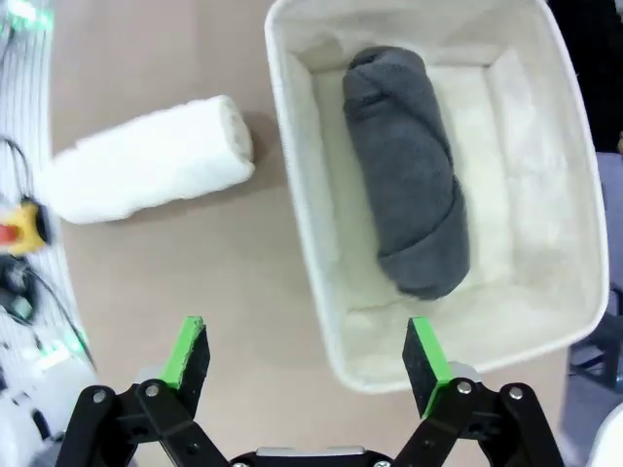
the dark grey terry towel at (401, 145), width
[inches]
My estimate is 2.8 inches.
i need the depth for the dark grey terry towel at (401, 145)
[inches]
It's roughly 10.0 inches from the lens.
